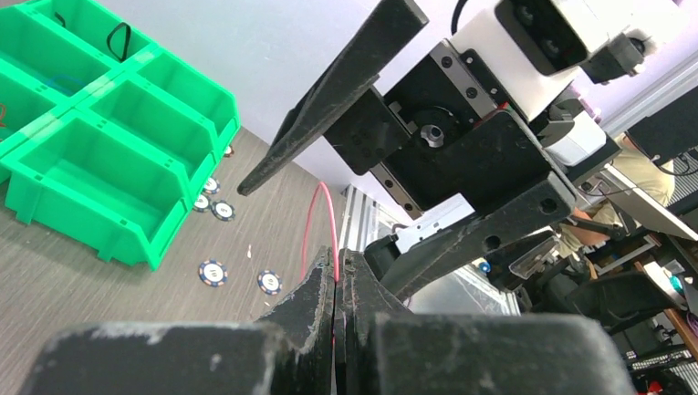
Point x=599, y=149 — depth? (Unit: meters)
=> 0.481 meters
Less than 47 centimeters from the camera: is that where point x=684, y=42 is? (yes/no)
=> no
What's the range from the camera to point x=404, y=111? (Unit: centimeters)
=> 22.6 centimeters
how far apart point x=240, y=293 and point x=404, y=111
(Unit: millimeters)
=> 422 millimeters
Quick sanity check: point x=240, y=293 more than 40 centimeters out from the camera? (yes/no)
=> yes
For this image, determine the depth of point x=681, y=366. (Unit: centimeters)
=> 257.4 centimeters
